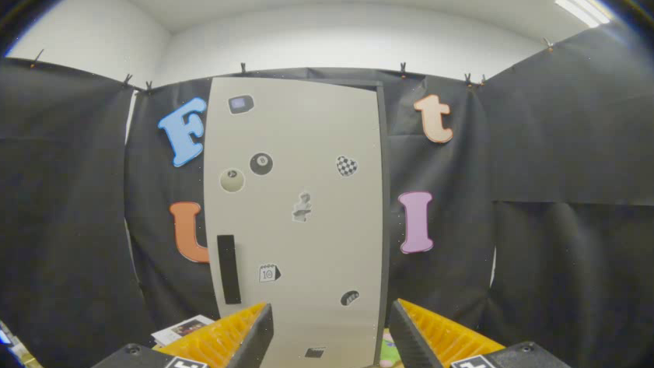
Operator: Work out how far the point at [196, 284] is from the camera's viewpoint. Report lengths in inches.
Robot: The point at [196, 284] has a depth from the camera of 36.5 inches.
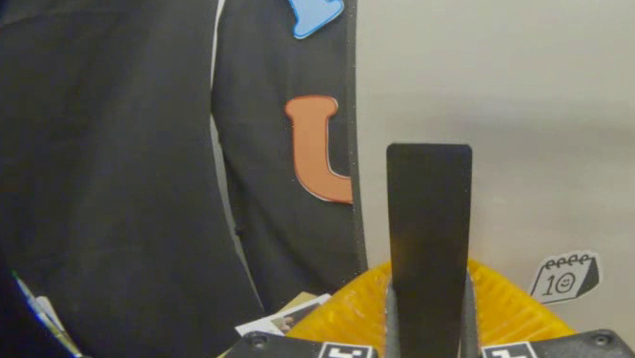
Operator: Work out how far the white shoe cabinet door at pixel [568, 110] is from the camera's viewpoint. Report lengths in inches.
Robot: The white shoe cabinet door at pixel [568, 110] has a depth from the camera of 4.1 inches.
